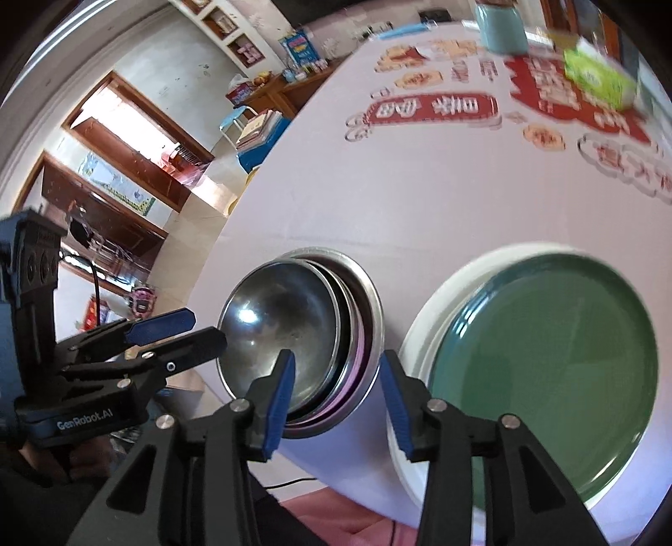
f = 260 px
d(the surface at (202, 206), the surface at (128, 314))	1393 mm
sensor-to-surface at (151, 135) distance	2517 mm
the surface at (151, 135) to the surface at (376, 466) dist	4348 mm
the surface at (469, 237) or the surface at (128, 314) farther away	the surface at (128, 314)
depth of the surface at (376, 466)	167 mm
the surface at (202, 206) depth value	2389 mm
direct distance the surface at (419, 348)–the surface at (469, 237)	111 mm
